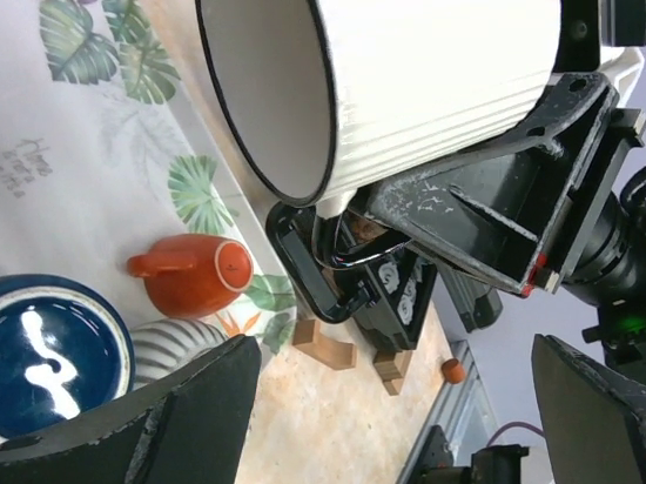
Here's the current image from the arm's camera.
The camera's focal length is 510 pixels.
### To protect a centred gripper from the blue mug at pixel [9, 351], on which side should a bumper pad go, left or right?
left

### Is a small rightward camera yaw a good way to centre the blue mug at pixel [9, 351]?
no

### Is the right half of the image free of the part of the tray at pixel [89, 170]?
yes

